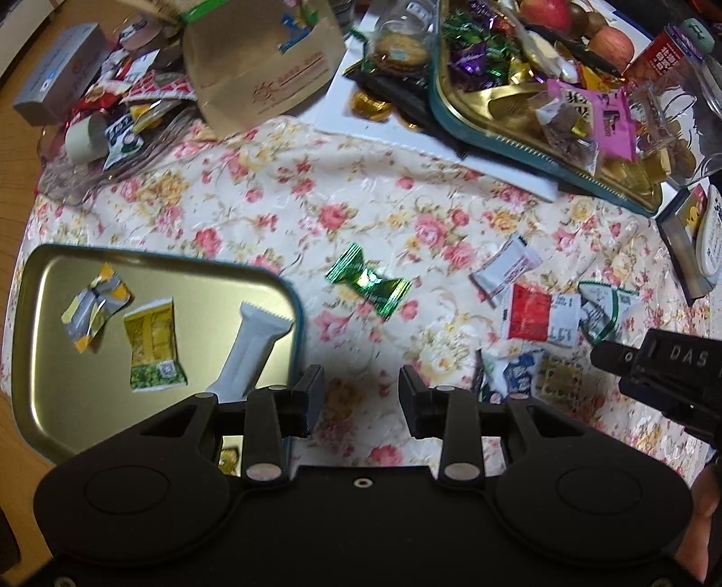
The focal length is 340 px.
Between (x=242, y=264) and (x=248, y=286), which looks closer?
(x=242, y=264)

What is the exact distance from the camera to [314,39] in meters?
0.24

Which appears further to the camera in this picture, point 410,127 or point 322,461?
point 410,127

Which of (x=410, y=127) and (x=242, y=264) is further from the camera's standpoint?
(x=410, y=127)

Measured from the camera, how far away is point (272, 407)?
0.09 meters

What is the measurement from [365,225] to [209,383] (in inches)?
7.10

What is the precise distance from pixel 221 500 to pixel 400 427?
8.66 inches

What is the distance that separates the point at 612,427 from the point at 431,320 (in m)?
0.23

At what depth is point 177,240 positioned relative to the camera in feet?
0.85

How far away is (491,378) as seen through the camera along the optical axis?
9.54 inches

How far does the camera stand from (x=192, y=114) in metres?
0.25

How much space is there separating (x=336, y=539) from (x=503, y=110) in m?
0.30

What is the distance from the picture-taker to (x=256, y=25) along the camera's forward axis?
19.5cm

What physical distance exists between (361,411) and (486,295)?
5.46 inches

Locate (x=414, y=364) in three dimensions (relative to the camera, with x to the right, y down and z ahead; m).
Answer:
(0.039, 0.055, 0.259)

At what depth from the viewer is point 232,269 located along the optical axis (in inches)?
9.59

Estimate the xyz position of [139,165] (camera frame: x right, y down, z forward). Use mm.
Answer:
(-202, -116, 237)

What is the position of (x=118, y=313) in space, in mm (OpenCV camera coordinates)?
(-221, 17, 243)

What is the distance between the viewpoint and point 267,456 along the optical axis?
0.07 meters

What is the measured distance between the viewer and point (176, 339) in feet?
0.81

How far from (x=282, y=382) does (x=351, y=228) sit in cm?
13.3
